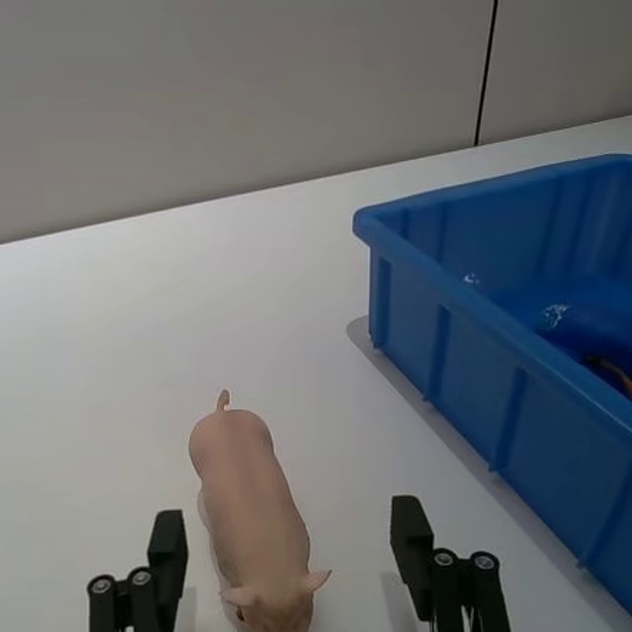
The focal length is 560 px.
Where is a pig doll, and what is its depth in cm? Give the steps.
Pixel: (260, 538)
Edges: (211, 536), (293, 500)
Size in pixels = sqrt((293 - 211)^2 + (536 - 500)^2) = 90 px
Physical size ≈ 2.7 cm
Distance = focal length * physical size / size in pixels = 560 * 2.7 / 90 = 16.8 cm
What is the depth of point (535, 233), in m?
0.309
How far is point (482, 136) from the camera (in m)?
0.563
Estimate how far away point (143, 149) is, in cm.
45.1
